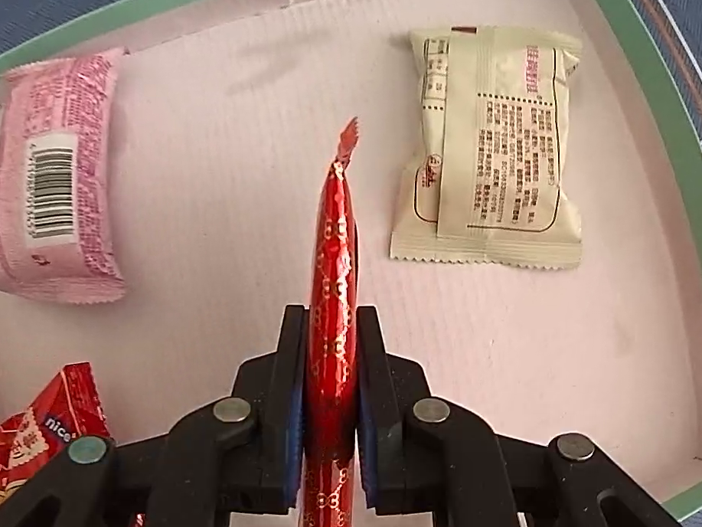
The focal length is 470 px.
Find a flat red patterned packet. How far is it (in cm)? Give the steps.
Location: (334, 253)
Edge pixels: (304, 376), (356, 378)
Size in pixels = √((356 - 304)² + (378 - 376)²) = 52 px
Real size ≈ 1.1 cm
Depth = focal length × real size / size in pixels = 470 × 1.1 / 52 = 9.9 cm
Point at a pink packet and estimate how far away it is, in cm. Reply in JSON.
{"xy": [58, 177], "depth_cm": 14.3}
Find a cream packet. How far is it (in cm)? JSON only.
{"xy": [491, 145], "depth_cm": 14.1}
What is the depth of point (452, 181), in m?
0.14
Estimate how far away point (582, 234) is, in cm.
14.6
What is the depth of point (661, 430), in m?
0.12
